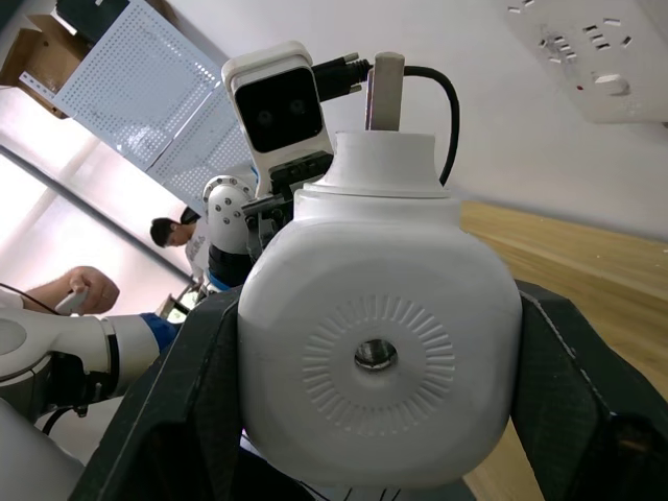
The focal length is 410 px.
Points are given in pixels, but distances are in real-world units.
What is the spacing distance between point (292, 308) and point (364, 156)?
0.034m

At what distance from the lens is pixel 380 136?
0.270 ft

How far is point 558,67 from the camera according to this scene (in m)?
0.250

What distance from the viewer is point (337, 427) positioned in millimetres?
82

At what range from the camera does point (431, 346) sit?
7.9 centimetres

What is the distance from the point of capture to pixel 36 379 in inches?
11.02

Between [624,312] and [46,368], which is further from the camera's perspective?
[624,312]

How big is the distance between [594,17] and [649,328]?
10.25 inches

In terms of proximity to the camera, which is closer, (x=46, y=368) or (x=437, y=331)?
(x=437, y=331)

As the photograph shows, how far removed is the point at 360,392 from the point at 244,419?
2.4 centimetres

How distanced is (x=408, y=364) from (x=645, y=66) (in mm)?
220

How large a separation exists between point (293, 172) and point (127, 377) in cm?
22.7

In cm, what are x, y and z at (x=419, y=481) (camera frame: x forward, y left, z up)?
(8.3, -1.7, -4.7)

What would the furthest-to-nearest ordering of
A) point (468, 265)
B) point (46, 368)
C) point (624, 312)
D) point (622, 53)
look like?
1. point (624, 312)
2. point (46, 368)
3. point (622, 53)
4. point (468, 265)

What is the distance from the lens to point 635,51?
0.199 m

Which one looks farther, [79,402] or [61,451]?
[79,402]

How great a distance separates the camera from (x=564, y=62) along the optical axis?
0.242 meters

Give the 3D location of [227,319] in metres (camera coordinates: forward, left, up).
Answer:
(0.081, 0.022, -0.013)

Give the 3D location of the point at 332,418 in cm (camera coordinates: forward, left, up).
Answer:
(8.2, 0.1, -3.3)

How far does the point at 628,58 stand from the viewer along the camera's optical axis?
0.206 meters

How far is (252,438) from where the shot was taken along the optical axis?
84 millimetres

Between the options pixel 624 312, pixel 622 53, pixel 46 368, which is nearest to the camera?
pixel 622 53

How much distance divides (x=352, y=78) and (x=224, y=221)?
158 millimetres
